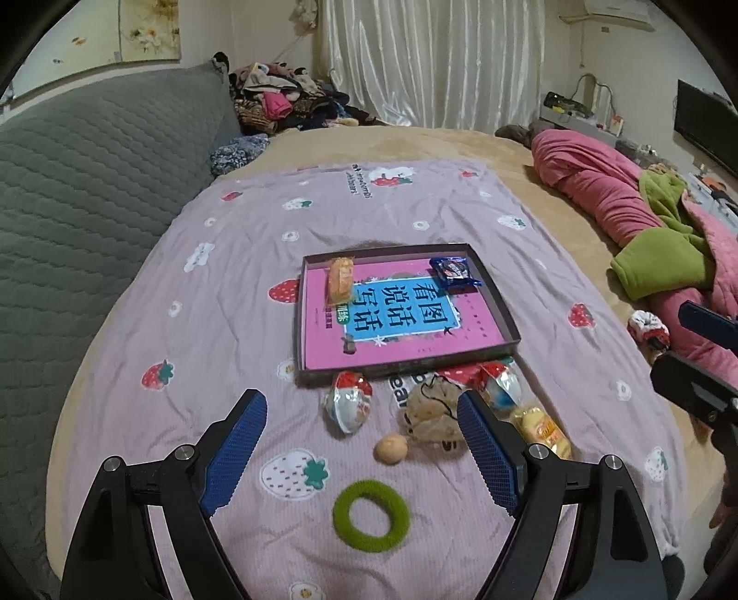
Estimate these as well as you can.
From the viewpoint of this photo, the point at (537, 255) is 51.5 cm away.
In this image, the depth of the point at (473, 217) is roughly 59.4 cm.
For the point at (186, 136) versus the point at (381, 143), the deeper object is the point at (381, 143).
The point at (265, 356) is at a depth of 38.4 cm.
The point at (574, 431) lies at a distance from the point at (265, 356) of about 43.5 cm.
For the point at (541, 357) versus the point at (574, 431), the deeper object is the point at (541, 357).
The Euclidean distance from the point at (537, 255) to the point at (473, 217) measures 17.1 cm.
